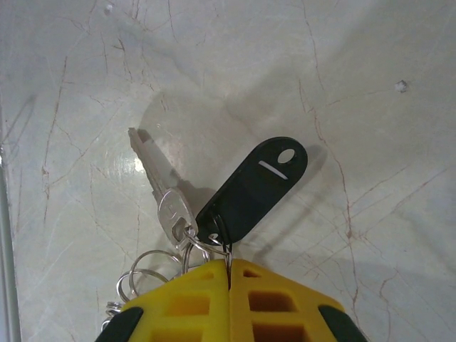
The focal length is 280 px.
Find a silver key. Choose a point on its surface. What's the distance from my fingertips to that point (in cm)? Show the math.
Where the fingertips would meet: at (229, 277), depth ≈ 9.3 cm
Silver key: at (176, 216), depth ≈ 10.8 cm
Ahead = object depth - fingertip depth = 10.8 - 9.3 = 1.5 cm
Right of the fingertips ≈ -2.0 cm
Down from the fingertips ≈ -1.8 cm
Straight-line distance = √(ahead² + right² + down²) = √(1.5² + (-2.0)² + (-1.8)²) = 3.1 cm
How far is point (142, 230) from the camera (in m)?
0.12
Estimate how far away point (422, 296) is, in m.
0.09
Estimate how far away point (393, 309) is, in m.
0.09
